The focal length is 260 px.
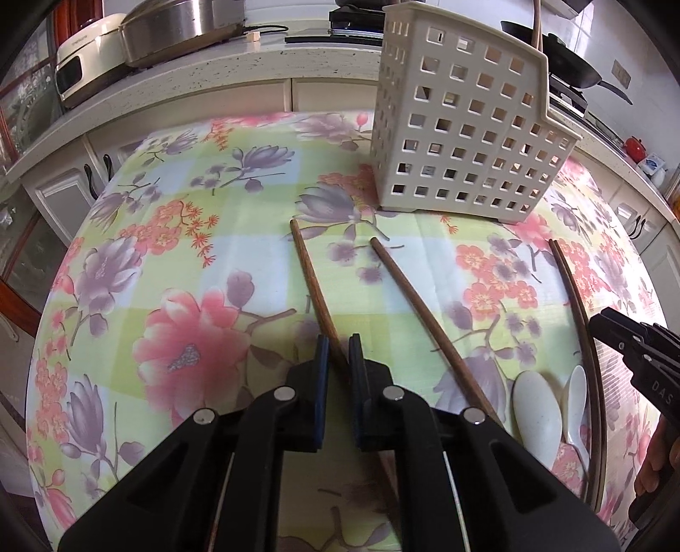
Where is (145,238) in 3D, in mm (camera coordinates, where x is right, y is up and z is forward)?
(-156, 33, 168)

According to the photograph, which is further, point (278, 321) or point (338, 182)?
point (338, 182)

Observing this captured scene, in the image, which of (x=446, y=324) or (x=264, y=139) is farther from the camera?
(x=264, y=139)

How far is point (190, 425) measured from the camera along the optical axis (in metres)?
0.061

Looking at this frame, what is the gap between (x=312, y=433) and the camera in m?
0.068

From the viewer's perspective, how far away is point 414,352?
0.135 metres

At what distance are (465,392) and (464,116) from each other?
0.157m

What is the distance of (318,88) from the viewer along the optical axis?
0.258 metres

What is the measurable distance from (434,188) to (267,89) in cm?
24.4

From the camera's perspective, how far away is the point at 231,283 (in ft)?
0.495

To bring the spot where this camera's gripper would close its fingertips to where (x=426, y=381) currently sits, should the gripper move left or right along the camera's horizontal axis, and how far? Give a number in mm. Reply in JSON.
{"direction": "right", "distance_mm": 46}

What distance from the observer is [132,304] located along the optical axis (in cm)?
13.7

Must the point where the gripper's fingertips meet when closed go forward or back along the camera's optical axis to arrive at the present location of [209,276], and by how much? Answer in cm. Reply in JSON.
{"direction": "forward", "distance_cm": 2.3}

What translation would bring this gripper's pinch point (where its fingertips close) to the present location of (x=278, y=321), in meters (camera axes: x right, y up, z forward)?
(-0.033, 0.012, 0.010)

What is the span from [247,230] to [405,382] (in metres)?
0.141

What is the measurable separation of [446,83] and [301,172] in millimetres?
143

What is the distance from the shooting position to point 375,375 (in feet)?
0.304

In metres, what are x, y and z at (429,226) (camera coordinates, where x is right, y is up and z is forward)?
(0.068, 0.040, 0.187)

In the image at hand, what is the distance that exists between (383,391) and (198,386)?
0.098 metres

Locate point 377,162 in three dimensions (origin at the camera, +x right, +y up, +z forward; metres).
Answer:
(0.030, 0.091, 0.188)

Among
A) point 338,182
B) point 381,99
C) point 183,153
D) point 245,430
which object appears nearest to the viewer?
point 245,430

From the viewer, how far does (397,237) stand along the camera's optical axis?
17.8 centimetres

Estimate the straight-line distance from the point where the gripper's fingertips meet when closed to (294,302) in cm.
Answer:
3.7

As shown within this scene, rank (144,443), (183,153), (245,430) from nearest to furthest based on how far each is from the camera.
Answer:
(245,430)
(144,443)
(183,153)

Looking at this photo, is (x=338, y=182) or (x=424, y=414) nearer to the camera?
(x=424, y=414)

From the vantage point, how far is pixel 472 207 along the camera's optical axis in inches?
7.20

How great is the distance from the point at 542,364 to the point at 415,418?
131 mm
